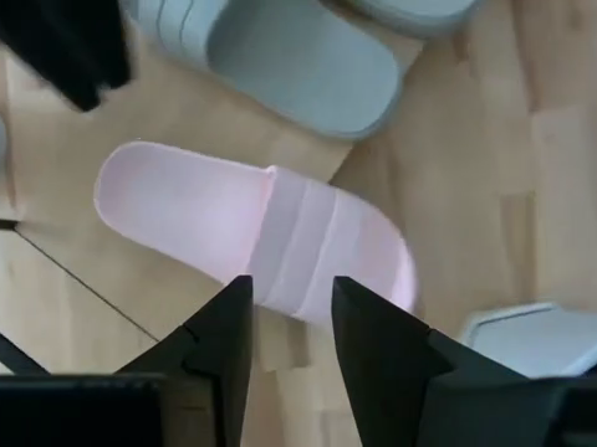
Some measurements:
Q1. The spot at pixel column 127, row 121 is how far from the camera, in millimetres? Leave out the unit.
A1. 331

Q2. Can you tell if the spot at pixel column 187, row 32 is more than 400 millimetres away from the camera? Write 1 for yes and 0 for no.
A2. 0

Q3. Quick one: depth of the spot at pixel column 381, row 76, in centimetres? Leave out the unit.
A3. 29.9

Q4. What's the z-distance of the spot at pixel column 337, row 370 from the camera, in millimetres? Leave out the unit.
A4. 371

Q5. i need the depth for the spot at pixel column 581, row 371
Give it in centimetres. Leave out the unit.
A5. 23.8

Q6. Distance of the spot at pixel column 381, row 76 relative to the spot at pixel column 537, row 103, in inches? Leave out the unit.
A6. 7.0

